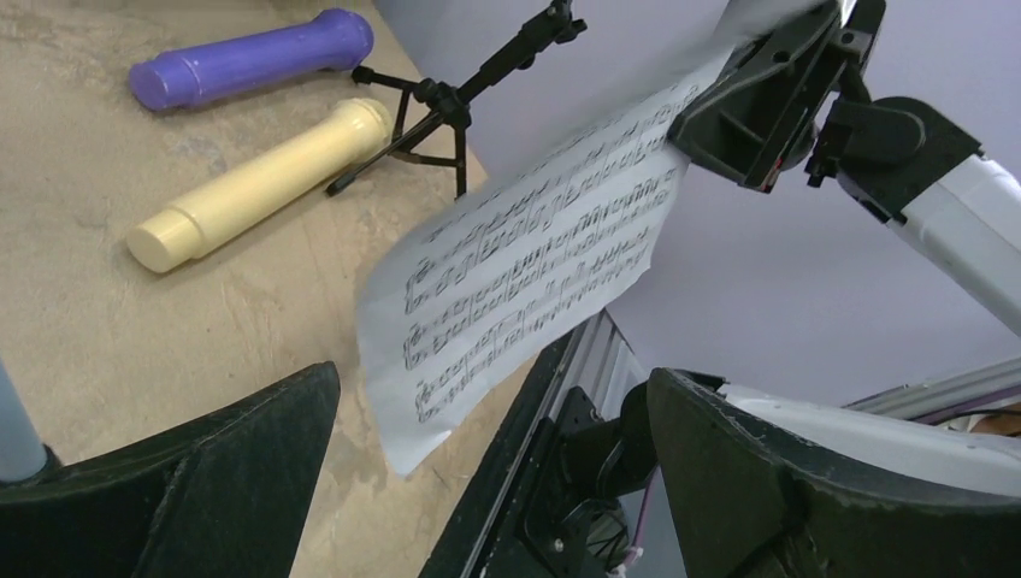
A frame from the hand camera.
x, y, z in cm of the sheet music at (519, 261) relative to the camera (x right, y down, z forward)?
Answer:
[0.1, -1.3, 22.2]
